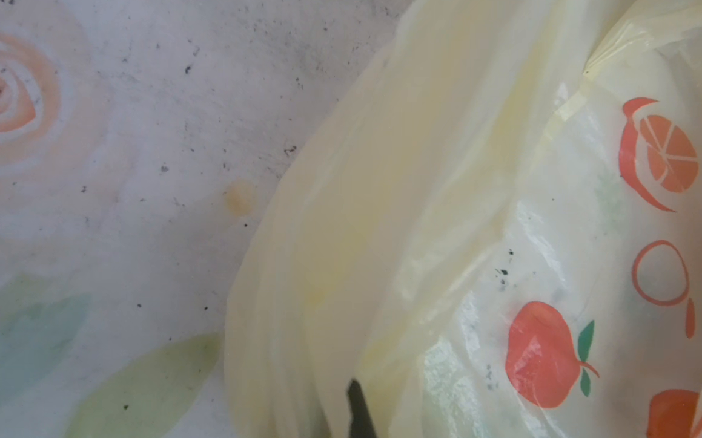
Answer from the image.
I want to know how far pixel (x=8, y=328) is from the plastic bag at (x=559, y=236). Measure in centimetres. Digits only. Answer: 21.8
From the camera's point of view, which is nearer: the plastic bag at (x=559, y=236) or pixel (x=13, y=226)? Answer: pixel (x=13, y=226)
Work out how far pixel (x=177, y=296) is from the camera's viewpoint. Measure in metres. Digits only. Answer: 0.141
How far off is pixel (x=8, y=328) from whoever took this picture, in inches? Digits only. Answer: 4.8
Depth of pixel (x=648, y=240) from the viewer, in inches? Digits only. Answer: 8.8
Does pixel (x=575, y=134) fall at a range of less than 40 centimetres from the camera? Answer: Yes
